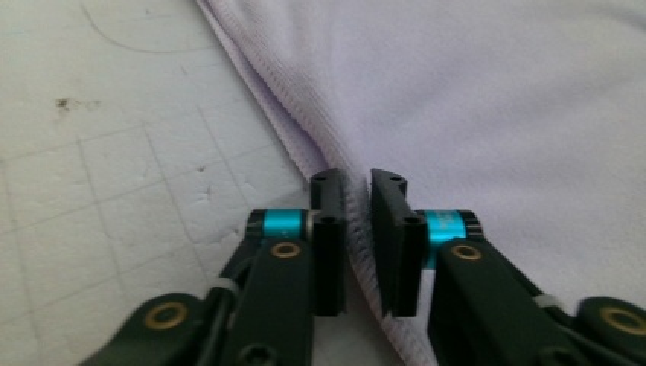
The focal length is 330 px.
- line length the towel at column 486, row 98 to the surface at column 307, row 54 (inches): 4
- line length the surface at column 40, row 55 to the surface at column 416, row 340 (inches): 6
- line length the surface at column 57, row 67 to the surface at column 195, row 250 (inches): 3
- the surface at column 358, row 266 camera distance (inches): 4
